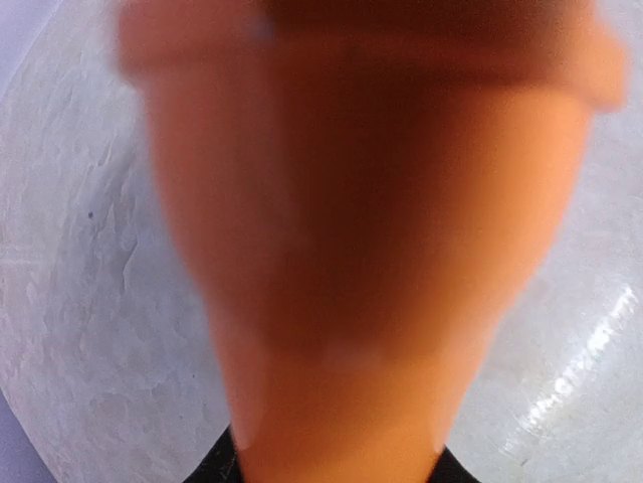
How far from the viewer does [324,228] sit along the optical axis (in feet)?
0.44

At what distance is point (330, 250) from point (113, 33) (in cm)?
20.1

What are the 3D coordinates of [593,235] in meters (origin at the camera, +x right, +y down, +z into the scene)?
(0.105, -0.002, 0.110)

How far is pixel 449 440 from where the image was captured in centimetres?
11.8

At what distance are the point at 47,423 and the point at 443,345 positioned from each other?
0.843 feet

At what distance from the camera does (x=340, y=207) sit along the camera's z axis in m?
0.13

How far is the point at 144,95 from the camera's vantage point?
0.16 m

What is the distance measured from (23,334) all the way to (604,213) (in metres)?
0.34

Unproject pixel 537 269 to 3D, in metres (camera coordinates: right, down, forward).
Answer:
(0.079, 0.010, 0.115)

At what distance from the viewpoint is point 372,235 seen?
0.13 meters

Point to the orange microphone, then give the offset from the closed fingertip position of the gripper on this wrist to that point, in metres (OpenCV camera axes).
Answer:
(362, 252), offset (0.013, -0.047, 0.037)

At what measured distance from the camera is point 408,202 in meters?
0.13

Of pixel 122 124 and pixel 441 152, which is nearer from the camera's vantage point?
pixel 441 152

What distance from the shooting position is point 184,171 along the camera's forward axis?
15.4 cm

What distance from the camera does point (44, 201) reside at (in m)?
0.18

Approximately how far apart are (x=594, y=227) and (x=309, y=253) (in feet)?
0.37

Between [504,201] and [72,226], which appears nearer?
[504,201]
